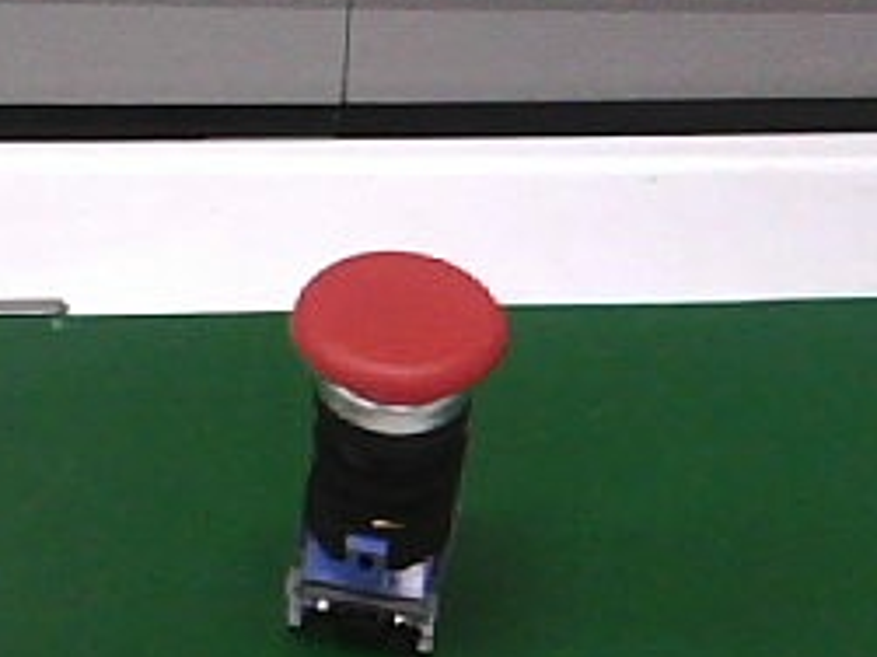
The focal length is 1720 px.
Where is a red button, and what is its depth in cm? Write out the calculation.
Pixel: (396, 326)
Endpoints: (295, 328), (508, 328)
Size in pixels = 508 - 295 = 213 px
Actual size ≈ 3.7 cm
Depth = focal length · actual size / size in pixels = 1720 · 3.7 / 213 = 29.9 cm
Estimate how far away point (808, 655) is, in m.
0.352
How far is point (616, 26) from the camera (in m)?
0.575
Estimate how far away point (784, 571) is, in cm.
36.8
